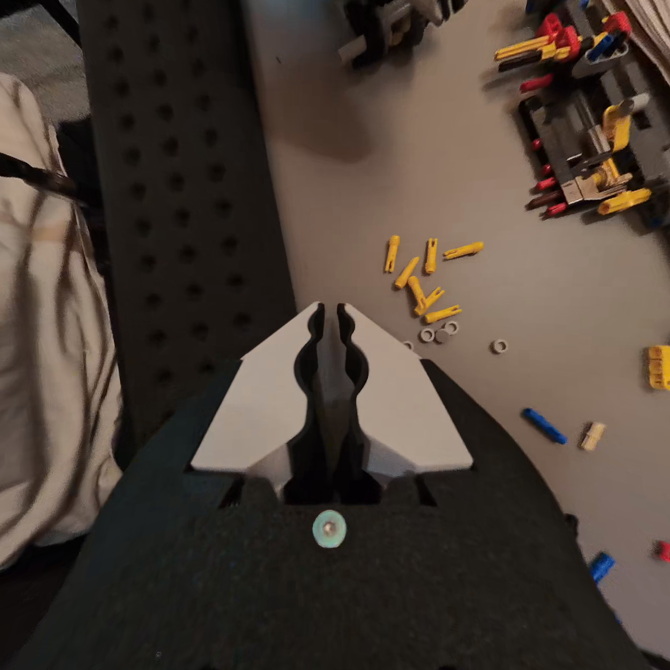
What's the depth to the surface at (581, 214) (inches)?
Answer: 6.4
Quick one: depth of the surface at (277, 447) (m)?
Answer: 0.067
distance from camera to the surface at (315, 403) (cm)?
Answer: 16.5
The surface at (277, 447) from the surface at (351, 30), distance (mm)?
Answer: 250
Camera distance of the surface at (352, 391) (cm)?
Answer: 16.4
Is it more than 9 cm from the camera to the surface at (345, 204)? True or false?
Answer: True
